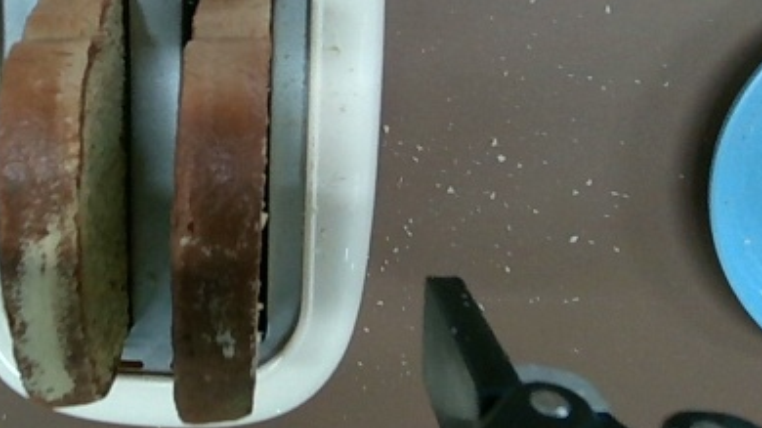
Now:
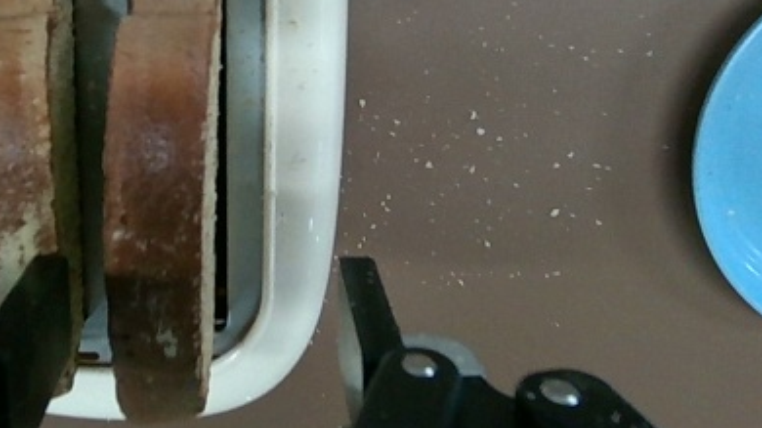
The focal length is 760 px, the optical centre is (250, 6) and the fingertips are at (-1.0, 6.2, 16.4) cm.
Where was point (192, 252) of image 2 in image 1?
[253, 258]
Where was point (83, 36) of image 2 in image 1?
[134, 58]
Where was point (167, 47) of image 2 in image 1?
[230, 69]
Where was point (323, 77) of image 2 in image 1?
[362, 100]
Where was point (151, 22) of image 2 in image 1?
[214, 46]
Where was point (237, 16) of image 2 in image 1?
[283, 42]
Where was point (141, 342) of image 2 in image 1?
[202, 343]
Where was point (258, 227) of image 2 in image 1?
[298, 243]
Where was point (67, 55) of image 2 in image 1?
[114, 77]
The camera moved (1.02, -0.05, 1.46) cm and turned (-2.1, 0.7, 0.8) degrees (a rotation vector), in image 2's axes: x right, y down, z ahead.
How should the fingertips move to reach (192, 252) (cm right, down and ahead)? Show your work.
In image 1: (253, 258)
Lens distortion: small
Corrected for the turn = (253, 258) rotated by (2.1, -0.7, -0.8) degrees = (247, 227)
Disparity in x = 247 - 192 = 55 px
Pixels from centre = 247 - 250 = -3 px
Depth = (focal length * move right - pixels from centre * move ahead) / disparity = (760 * 1.02 - (-3) * 1.46) / 55 = (775.2 - (-4.38)) / 55 = 779.58 / 55 = 14.2 cm
Right of the camera = (x - centre x) * depth / focal length = (192 - 250) * 14.2 / 760 = -1.1 cm
Down from the camera = (y - centre y) * depth / focal length = (252 - 6) * 14.2 / 760 = 4.6 cm
Offset = (right, down, depth) - fingertips = (-1.1, 4.6, 14.2) - (-1.0, 6.2, 16.4) = (-0.1, -1.6, -2.2) cm
Between the fingers? maybe
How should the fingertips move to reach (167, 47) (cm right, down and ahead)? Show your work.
In image 1: (230, 69)
Lens distortion: small
Corrected for the turn = (230, 69) rotated by (2.1, -0.7, -0.8) degrees = (221, 41)
Disparity in x = 221 - 167 = 54 px
Pixels from centre = 221 - 250 = -29 px
Depth = (focal length * move right - pixels from centre * move ahead) / disparity = (760 * 1.02 - (-29) * 1.46) / 54 = (775.2 - (-42.34)) / 54 = 817.54 / 54 = 15.1 cm
Right of the camera = (x - centre x) * depth / focal length = (167 - 250) * 15.1 / 760 = -1.6 cm
Down from the camera = (y - centre y) * depth / focal length = (47 - 6) * 15.1 / 760 = 0.8 cm
Offset = (right, down, depth) - fingertips = (-1.6, 0.8, 15.1) - (-1.0, 6.2, 16.4) = (-0.6, -5.4, -1.3) cm
Between the fingers? no
